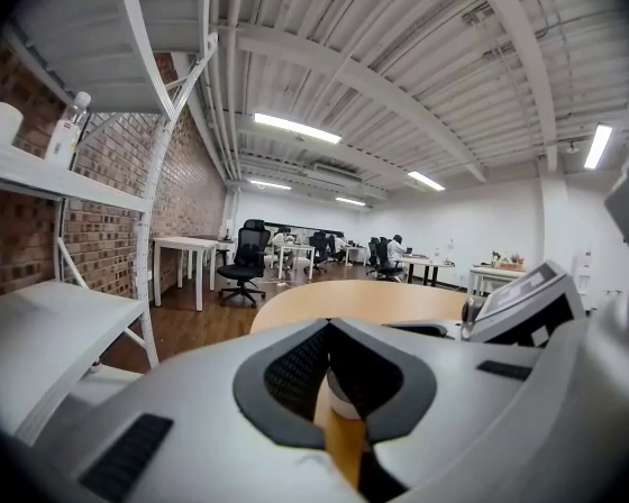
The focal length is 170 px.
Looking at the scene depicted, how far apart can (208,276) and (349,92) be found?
3.734 metres

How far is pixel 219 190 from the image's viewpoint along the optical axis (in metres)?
4.124

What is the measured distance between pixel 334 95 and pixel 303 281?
334.6 cm

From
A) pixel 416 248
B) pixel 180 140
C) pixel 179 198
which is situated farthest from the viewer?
pixel 416 248

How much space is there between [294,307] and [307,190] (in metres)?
4.687

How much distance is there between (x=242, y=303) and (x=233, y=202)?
343.8 centimetres

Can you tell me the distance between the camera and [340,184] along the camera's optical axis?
14.975 ft

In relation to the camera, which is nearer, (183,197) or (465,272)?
(183,197)

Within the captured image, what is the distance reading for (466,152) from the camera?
2.166 m

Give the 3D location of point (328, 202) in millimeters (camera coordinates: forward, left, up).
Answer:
(5019, -428, 1495)

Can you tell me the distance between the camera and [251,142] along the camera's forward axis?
123.67 inches

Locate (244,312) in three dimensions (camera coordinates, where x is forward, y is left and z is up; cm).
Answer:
(194.8, 85.0, -75.2)

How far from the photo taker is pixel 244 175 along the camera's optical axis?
4300 millimetres

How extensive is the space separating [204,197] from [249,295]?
2339mm

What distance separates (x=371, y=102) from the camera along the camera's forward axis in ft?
5.840

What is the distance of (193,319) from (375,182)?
5.319 meters

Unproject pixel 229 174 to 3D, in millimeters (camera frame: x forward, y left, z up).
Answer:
(4071, 2329, 2056)

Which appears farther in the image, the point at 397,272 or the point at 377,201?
the point at 377,201

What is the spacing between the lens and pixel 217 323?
1.605 meters

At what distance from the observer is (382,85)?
1.319 metres

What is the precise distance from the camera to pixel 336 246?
5247 mm

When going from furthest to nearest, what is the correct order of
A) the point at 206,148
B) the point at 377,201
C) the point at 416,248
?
the point at 377,201, the point at 416,248, the point at 206,148

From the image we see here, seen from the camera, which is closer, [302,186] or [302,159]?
[302,159]
